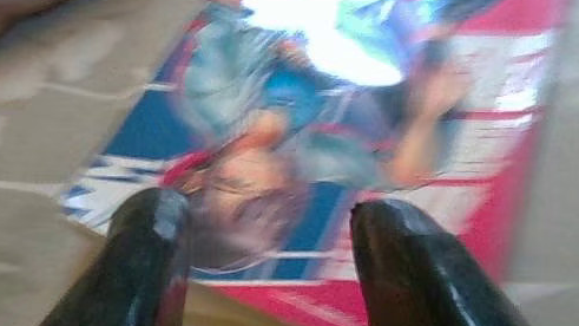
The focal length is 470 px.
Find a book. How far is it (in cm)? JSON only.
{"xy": [367, 59], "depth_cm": 19.9}
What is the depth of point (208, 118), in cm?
19.4
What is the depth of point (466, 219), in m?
0.164
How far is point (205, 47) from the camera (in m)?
0.212
